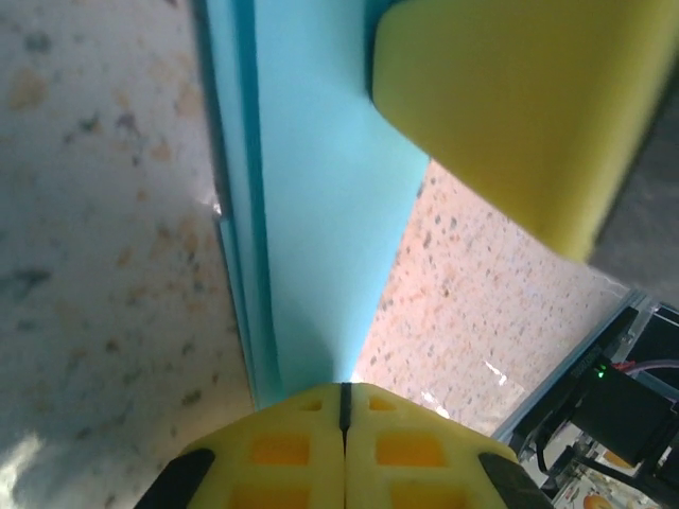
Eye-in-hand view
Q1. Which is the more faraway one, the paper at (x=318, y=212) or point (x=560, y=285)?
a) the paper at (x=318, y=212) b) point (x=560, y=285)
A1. b)

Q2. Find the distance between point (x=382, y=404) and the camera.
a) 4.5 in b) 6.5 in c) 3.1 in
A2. c)

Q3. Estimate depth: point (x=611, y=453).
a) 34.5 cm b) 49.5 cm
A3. a)

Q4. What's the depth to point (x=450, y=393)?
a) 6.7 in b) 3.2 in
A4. a)

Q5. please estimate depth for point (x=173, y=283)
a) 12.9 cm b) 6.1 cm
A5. b)

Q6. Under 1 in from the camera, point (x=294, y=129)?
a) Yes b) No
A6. b)

